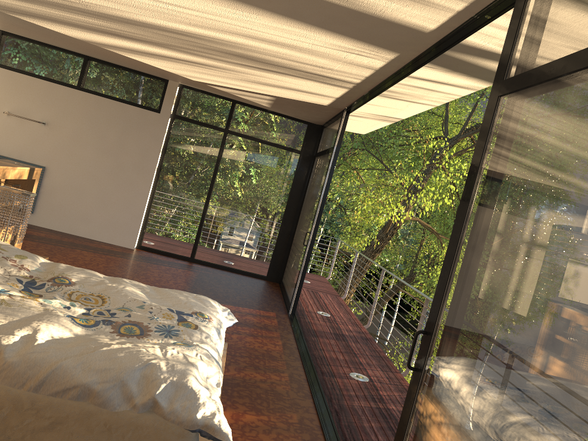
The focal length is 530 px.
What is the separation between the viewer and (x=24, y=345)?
207cm

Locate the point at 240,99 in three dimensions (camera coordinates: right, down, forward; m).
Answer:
(-0.71, -1.62, 7.12)

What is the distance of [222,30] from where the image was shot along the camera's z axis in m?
3.42

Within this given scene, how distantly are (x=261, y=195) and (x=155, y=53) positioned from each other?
3.76 metres

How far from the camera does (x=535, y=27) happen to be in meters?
1.87

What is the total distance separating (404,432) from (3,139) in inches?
285

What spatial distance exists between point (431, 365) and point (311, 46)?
2.32 metres

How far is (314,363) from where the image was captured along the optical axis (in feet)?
15.2

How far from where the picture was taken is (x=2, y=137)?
24.6 feet

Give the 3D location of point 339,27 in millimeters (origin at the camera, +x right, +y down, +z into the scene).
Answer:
(262, -1117, 3012)

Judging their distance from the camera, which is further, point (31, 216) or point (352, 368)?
point (31, 216)

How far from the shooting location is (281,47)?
12.0 feet

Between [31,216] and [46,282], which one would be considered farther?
[31,216]

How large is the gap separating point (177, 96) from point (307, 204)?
249 cm

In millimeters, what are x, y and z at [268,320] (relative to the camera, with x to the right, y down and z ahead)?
(-267, 1075, 5734)

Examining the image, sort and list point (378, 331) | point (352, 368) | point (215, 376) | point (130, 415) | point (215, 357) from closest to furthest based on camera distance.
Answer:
point (130, 415) → point (215, 376) → point (215, 357) → point (352, 368) → point (378, 331)

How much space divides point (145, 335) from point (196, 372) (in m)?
0.43

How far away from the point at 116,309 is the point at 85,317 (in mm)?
253

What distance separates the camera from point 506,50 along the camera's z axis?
6.75 ft

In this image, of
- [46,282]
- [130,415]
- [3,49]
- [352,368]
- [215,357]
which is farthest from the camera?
[3,49]

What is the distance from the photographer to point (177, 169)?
25.7 ft

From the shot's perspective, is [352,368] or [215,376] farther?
[352,368]

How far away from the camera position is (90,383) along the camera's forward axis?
6.52 feet
